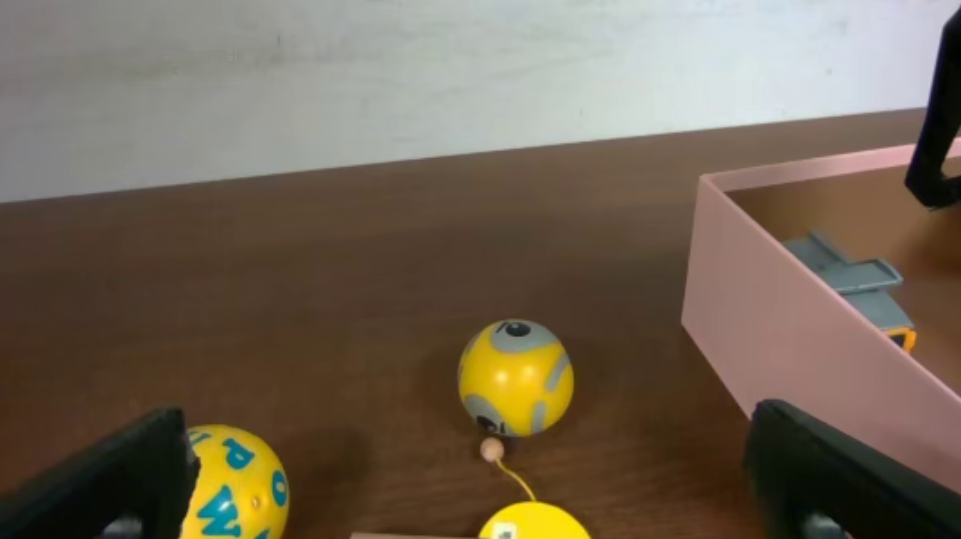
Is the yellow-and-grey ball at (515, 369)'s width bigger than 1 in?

Yes.

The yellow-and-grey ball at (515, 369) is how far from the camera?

Maybe 26.8 cm.

